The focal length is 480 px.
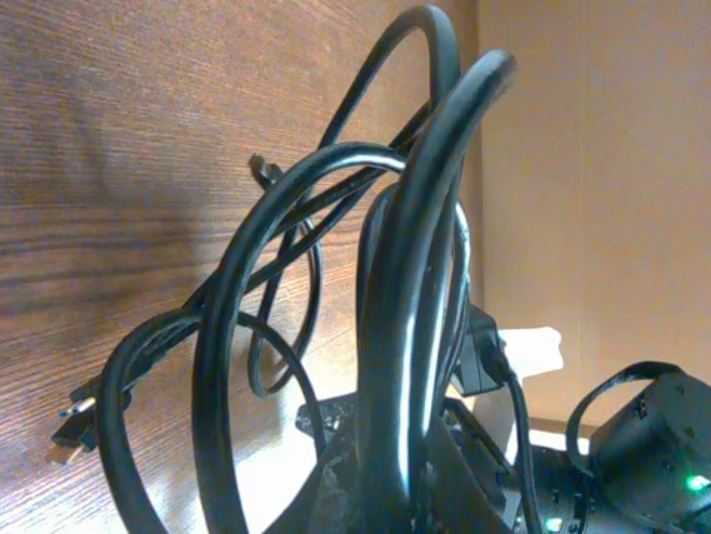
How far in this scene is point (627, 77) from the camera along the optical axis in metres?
0.751

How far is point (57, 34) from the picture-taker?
19.0 cm

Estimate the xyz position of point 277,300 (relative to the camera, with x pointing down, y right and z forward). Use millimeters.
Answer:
(21, -49, 315)

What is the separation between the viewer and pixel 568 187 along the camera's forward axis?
2.668 ft

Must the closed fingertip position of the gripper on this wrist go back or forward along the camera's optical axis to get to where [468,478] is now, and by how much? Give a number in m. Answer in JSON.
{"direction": "back", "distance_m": 0.028}

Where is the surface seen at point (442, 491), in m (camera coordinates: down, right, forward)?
(0.031, 0.012, 0.065)

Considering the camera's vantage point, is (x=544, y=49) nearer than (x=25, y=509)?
No

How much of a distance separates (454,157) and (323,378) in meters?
0.309

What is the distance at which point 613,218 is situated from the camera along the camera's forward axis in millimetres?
786

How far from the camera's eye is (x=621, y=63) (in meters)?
0.752

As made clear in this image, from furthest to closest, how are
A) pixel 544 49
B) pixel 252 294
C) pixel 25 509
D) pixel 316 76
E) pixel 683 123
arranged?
pixel 544 49 → pixel 683 123 → pixel 316 76 → pixel 252 294 → pixel 25 509

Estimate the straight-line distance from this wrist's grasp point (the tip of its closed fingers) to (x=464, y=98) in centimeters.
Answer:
6.5

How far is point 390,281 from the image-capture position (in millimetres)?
76

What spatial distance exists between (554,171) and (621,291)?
241 mm

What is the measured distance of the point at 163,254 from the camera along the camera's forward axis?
0.770 feet

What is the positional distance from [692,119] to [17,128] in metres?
0.868

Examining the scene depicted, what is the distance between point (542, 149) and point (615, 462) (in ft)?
2.276

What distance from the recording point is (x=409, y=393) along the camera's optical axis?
7.6 cm

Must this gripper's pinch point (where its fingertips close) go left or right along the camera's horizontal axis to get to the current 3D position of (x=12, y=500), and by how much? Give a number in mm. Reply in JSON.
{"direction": "left", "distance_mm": 127}

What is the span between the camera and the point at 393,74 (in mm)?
483

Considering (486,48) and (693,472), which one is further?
(486,48)

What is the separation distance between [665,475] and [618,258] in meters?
0.664

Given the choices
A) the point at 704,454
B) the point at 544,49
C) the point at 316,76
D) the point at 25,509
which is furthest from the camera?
the point at 544,49

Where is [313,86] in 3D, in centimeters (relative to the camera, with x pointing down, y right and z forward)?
(-12.9, -3.0, 35.0)

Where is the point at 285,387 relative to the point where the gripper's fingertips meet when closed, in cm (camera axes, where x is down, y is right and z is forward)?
(4.6, -5.4, 22.8)

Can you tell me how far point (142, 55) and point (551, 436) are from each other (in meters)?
0.897
